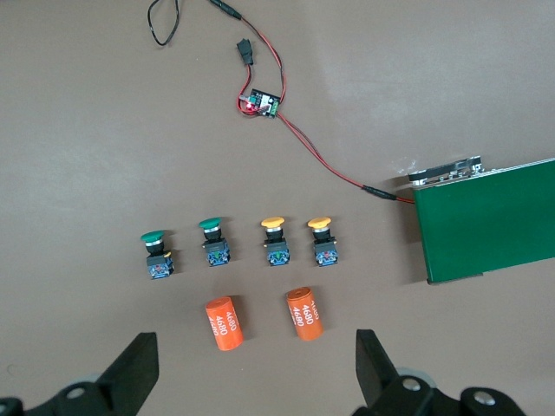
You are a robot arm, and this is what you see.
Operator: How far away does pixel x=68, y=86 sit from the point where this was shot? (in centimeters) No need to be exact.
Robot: Roughly 56 cm from the viewpoint.
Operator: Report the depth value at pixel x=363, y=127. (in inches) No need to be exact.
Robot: The depth is 22 in.
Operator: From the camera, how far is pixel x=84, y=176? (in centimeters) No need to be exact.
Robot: Depth: 58 cm.
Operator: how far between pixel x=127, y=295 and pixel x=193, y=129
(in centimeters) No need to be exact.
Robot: Just about 32 cm.
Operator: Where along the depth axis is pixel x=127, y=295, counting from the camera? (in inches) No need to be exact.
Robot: 24 in, roughly.
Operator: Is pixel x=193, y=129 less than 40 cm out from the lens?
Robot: nope
